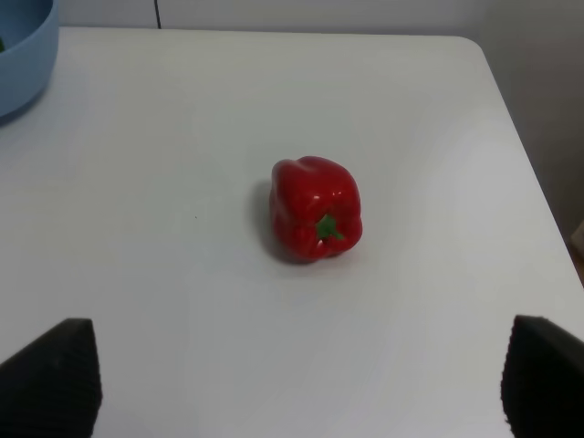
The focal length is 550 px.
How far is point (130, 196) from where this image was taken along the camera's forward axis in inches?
18.80

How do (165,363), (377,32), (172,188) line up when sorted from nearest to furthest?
1. (165,363)
2. (172,188)
3. (377,32)

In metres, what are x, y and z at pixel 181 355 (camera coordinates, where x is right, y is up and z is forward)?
(-0.077, -0.094, 0.389)

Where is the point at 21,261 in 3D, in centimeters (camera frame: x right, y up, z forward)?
(-20.7, -3.0, 42.9)

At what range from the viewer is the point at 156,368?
38.2 centimetres

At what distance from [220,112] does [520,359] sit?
0.48 m

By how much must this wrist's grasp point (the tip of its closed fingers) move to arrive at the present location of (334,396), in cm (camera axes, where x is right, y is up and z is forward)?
(2.6, -8.8, 25.8)

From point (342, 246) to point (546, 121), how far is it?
55.5cm

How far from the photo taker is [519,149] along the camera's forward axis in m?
0.55

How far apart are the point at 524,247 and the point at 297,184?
0.674 ft

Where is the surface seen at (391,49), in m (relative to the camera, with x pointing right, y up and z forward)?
(0.119, 0.202, 0.646)

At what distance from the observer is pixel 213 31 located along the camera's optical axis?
0.65 m

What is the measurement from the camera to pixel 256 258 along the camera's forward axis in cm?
44.6

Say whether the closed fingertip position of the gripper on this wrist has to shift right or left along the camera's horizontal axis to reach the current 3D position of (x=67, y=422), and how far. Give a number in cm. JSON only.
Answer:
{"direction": "left", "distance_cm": 4.6}

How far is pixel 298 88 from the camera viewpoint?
1.934 ft

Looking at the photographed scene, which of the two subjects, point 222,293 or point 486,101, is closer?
point 222,293

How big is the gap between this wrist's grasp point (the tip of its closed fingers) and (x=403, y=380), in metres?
0.29

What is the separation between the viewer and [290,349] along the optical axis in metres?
0.40

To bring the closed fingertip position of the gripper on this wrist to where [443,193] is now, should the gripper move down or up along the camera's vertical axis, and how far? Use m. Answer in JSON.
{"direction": "up", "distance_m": 0.057}

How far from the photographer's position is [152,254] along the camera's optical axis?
1.448ft

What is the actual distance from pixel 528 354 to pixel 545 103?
788mm

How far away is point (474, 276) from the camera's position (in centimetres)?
44.9

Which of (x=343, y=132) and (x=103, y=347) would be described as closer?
(x=103, y=347)

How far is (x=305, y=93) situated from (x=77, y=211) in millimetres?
262

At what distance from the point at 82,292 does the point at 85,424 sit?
32.5cm

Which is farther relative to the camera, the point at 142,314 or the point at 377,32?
the point at 377,32

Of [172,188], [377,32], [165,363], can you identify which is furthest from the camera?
[377,32]
